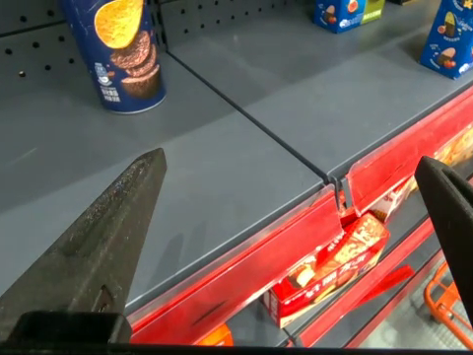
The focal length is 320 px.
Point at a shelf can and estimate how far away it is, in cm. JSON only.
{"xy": [112, 49], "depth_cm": 25.2}
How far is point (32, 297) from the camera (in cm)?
6.8
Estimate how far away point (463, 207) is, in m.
0.095
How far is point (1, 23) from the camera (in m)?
0.286
